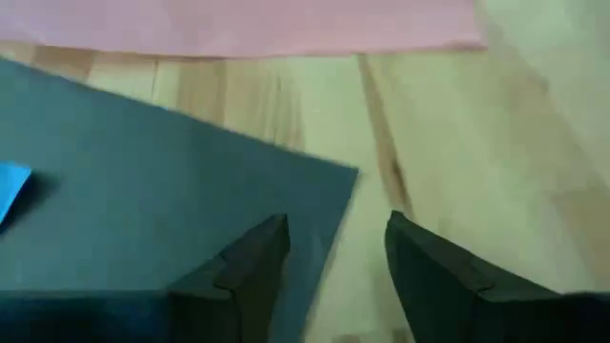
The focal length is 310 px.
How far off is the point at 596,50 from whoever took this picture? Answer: Approx. 18.3 cm
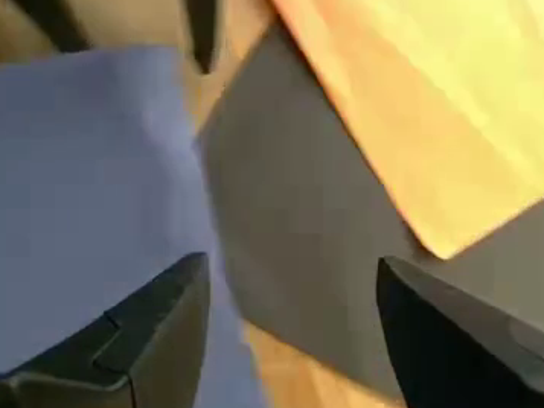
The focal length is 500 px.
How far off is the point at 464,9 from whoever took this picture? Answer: Approx. 27.0 cm
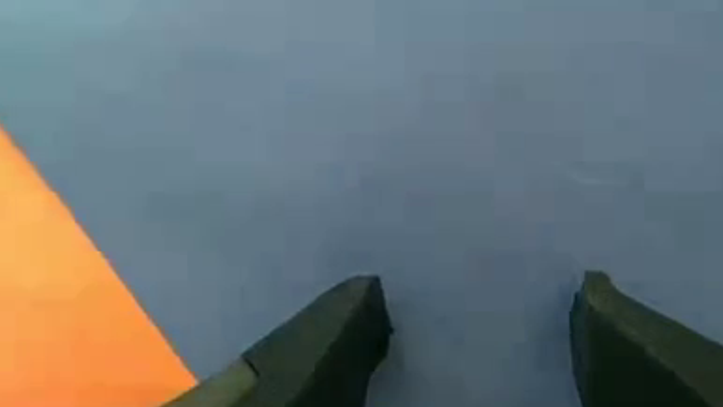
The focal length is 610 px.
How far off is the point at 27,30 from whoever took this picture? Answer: Approx. 12.0 cm
